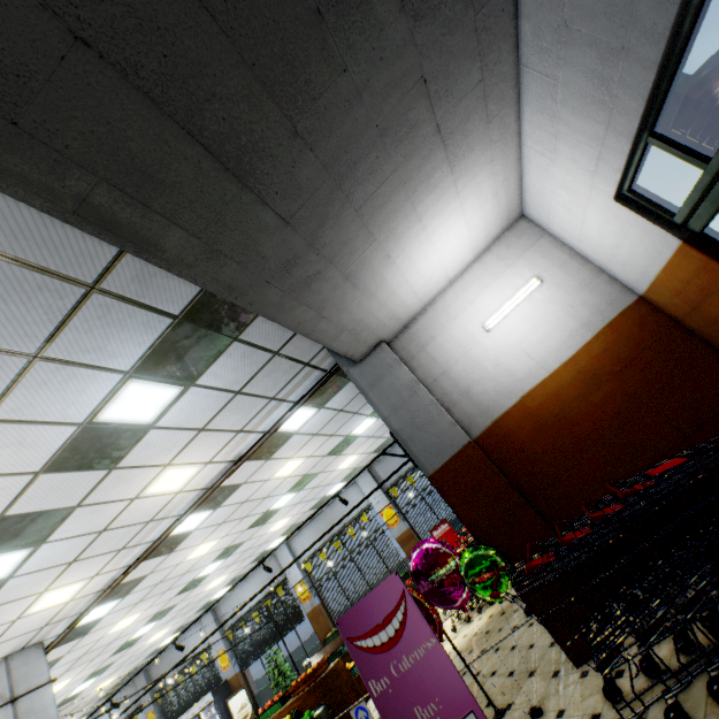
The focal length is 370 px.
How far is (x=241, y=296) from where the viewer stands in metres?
3.02

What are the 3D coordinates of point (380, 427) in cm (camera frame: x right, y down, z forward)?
(69, 224, 1215)

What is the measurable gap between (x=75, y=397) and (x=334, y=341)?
2884 mm

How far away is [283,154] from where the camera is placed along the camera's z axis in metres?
2.36

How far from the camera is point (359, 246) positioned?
3.45 m

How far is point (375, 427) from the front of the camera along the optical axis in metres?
11.8

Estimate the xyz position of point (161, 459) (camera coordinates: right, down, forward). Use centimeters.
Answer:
(-315, 159, 590)

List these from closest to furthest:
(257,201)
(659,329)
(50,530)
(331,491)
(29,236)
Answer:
(257,201)
(29,236)
(659,329)
(50,530)
(331,491)

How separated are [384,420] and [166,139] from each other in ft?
12.5

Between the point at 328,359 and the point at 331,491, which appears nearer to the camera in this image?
the point at 328,359

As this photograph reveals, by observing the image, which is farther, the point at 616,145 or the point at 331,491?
the point at 331,491

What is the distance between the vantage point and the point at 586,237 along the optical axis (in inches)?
164

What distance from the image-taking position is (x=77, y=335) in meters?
3.53

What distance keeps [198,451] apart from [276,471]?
3.27 m

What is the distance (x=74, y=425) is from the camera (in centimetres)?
431

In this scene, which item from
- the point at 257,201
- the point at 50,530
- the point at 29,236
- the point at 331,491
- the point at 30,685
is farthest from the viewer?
the point at 331,491

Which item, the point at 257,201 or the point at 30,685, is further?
the point at 30,685

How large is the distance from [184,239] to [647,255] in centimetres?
412

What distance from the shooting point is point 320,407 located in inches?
320

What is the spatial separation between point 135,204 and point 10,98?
2.01ft

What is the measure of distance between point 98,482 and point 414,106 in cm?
615

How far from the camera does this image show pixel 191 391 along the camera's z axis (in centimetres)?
512

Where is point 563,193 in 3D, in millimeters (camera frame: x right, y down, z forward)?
(2158, -1756, 3869)
